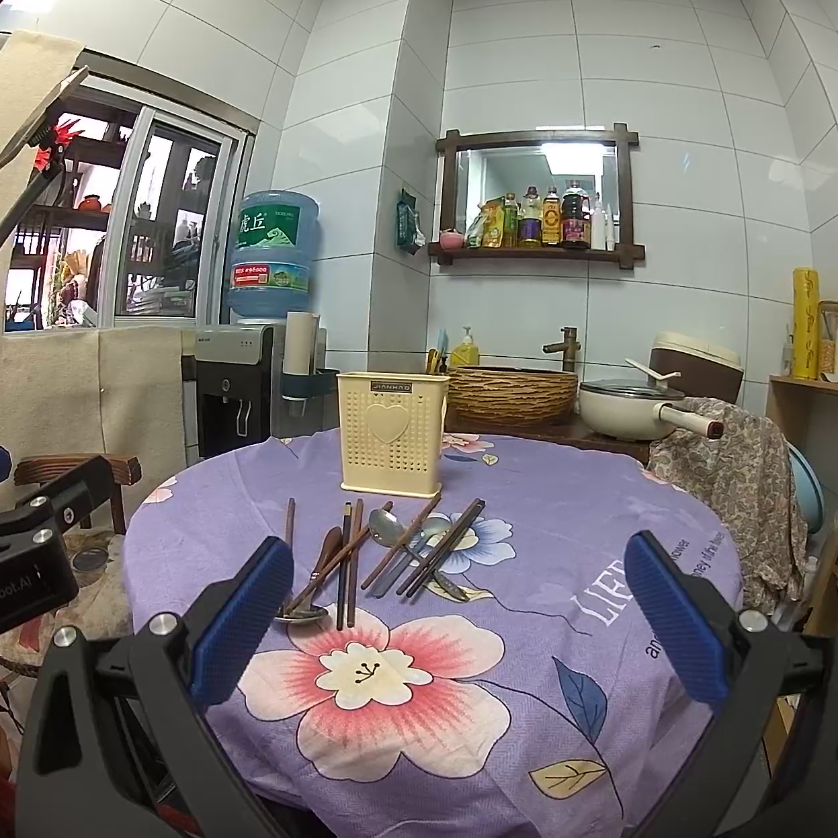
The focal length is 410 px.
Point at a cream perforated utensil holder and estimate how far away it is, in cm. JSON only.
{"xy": [392, 417], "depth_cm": 51.8}
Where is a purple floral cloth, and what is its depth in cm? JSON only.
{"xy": [533, 705], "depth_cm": 18.6}
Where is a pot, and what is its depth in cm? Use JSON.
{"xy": [619, 408], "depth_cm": 91.8}
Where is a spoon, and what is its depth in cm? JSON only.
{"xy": [384, 527], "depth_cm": 40.7}
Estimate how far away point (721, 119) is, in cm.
103.3
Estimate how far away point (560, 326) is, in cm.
139.6
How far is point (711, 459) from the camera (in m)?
0.820
